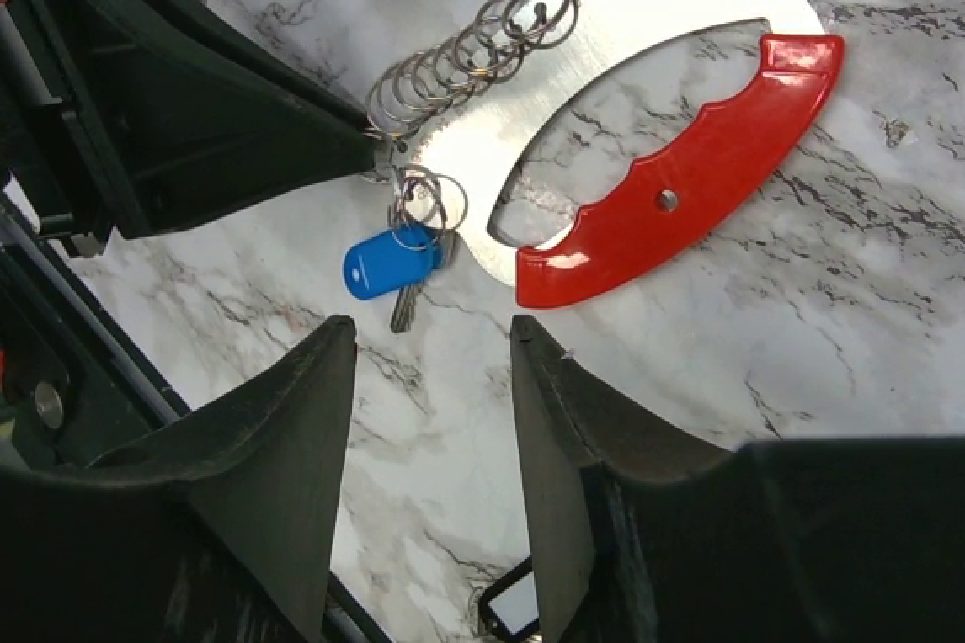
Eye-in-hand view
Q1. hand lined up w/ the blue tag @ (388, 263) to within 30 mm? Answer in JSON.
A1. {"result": false}

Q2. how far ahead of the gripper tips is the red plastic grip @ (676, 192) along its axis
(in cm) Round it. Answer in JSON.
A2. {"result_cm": 5}

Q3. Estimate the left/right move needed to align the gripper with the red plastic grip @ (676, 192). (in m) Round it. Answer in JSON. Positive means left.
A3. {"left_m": -0.07}

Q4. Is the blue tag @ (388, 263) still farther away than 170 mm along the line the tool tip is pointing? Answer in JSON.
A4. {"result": false}

